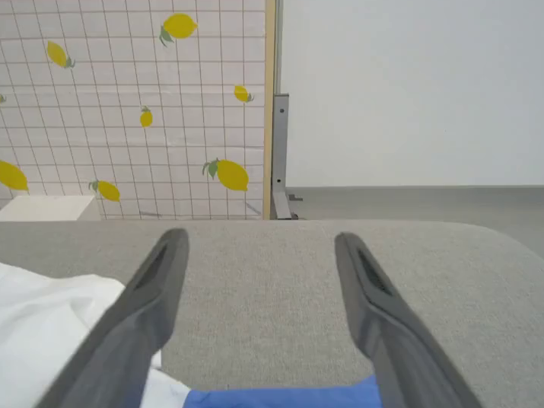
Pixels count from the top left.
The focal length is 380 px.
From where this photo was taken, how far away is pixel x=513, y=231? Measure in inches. About 43.4 inches
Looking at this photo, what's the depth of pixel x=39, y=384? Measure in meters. About 0.216 meters
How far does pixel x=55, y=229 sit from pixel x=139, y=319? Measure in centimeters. About 45.1 centimeters
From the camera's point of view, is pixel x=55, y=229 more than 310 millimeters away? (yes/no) Yes
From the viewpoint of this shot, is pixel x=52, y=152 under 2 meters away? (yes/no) Yes
